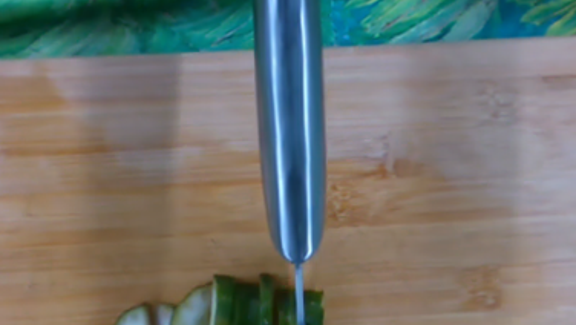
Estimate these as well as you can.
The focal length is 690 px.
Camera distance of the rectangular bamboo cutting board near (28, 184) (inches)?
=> 11.7 in.
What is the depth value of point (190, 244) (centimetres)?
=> 29.8 cm.
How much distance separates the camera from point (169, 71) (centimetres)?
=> 29.9 cm.
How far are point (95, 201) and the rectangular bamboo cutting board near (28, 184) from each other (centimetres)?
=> 2.9 cm.
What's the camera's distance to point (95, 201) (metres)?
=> 0.298 m.
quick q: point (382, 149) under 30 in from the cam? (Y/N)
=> Y.
